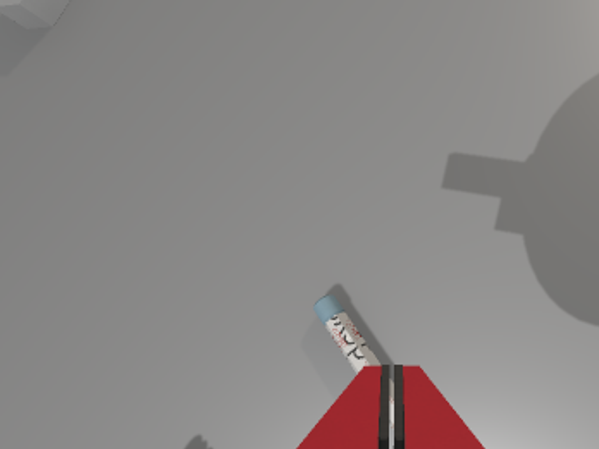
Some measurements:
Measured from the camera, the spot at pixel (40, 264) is 11.7 inches away.
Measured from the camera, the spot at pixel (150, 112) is 11.4 inches away.
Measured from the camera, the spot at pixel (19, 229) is 12.3 inches away.
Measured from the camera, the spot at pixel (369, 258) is 8.2 inches away.
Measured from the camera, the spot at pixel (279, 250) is 9.0 inches away.
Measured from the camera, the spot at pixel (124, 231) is 10.8 inches away.
